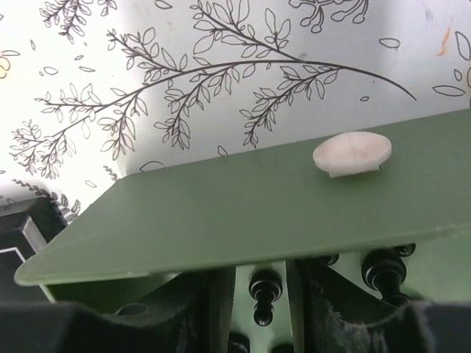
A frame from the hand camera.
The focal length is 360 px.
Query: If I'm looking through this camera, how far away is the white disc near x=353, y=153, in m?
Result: Estimated at 0.104 m.
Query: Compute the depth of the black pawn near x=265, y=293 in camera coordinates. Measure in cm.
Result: Around 16.0 cm.
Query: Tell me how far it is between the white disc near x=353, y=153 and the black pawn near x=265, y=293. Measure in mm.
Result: My estimate is 83 mm.
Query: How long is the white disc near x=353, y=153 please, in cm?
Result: I'd say 2.3 cm.
